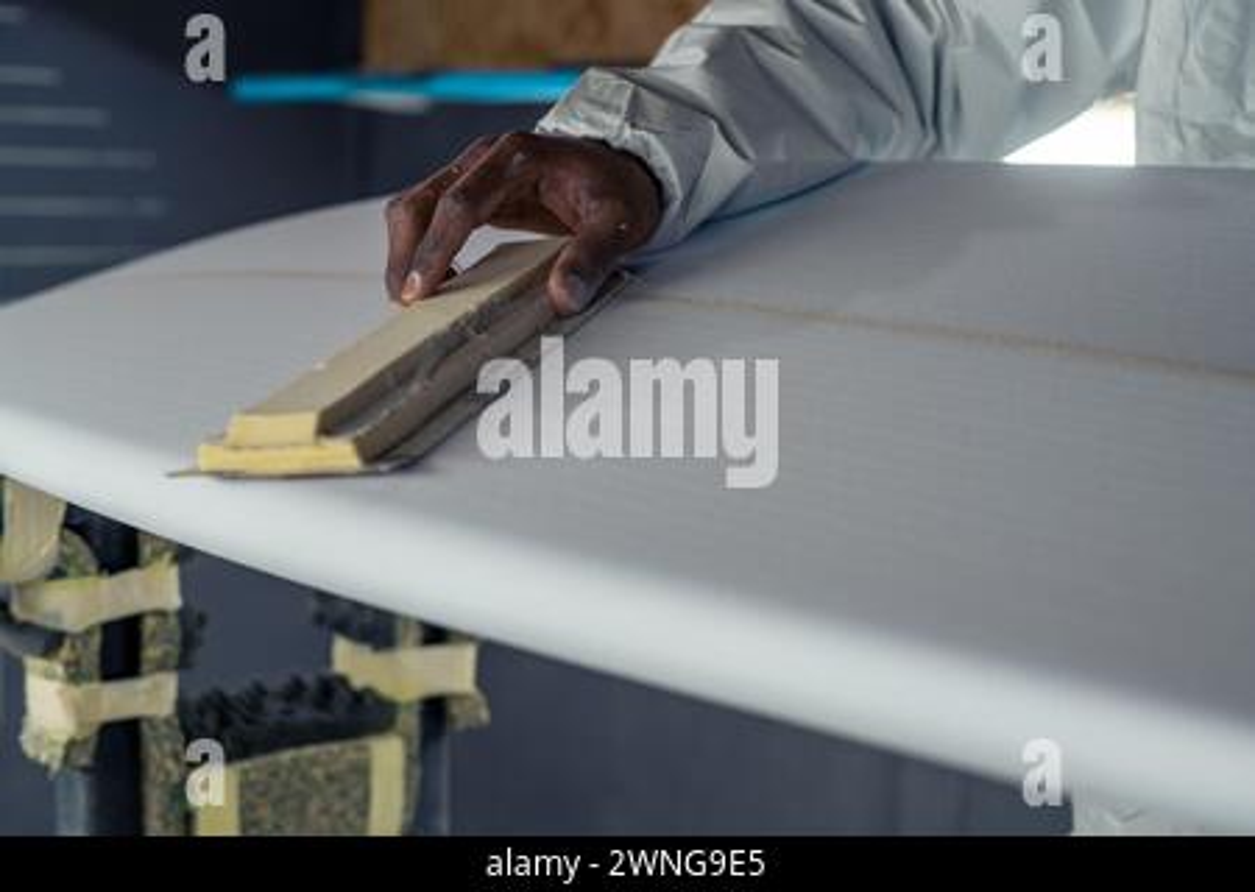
Input: Please tell me the depth of point x=916, y=692 as seen from the camera.
[A] 91 centimeters
[B] 58 centimeters
Output: A
Input: Taking depth into account, what's the distance between point x=916, y=692 and the sandpaper on block @ x=400, y=380?
[A] 10 centimeters
[B] 31 centimeters
[C] 53 centimeters
[D] 18 centimeters
Output: B
Input: How far into the scene is the sandpaper on block @ x=400, y=380, counting from the camera?
[A] 111 centimeters
[B] 54 centimeters
[C] 13 centimeters
[D] 27 centimeters
Output: A
Input: What's the range from the camera to point x=377, y=544?
[A] 52 centimeters
[B] 102 centimeters
Output: B
Input: Estimate the camera's range to point x=1019, y=466.
[A] 51 centimeters
[B] 102 centimeters
Output: B
Input: Can you measure point x=377, y=544 to point x=637, y=427?
[A] 7 centimeters
[B] 26 centimeters
[C] 14 centimeters
Output: C
